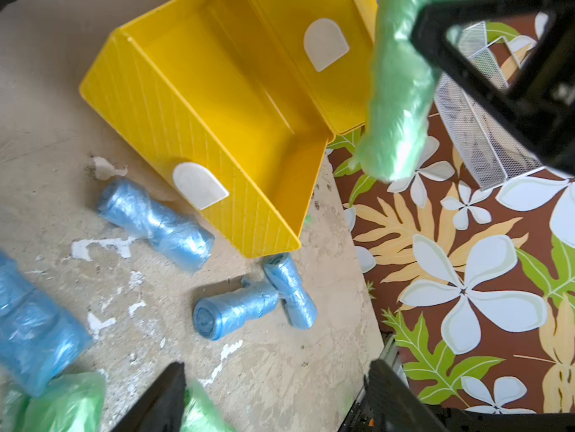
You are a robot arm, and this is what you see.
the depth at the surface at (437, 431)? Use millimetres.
Its depth is about 66 mm.
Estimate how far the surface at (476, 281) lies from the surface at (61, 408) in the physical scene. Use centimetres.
They're about 71.8 cm apart.
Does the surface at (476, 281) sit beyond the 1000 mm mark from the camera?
Nope.
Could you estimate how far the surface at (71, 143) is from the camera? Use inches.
It's roughly 9.4 in from the lens.
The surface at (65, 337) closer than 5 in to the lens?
Nope.
